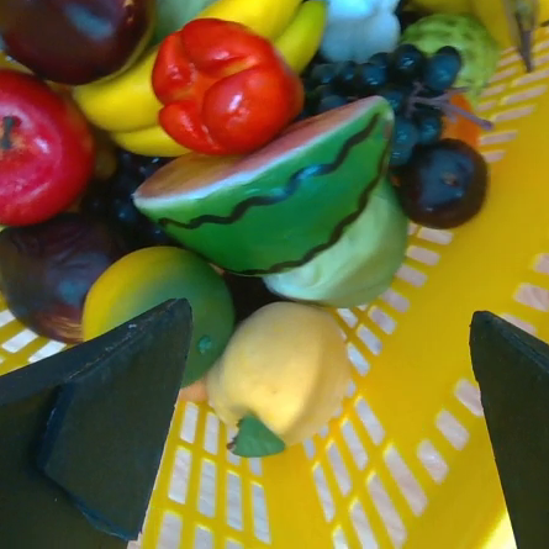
Input: Tell me how far the end effector's fingertips are from the red pepper @ (226, 86). Report lengths in centimetres. Roughly is fine.
Output: 12
Input: Tell me the distance between the camera and the red apple @ (11, 151). Report lengths in centimetres. Roughly is fine.
Output: 23
Input: Where is the red apple @ (11, 151) left-right relative to the gripper fingers, and how far? Report lengths in centimetres. Roughly is fine. Use signs: + is right.
Output: -15
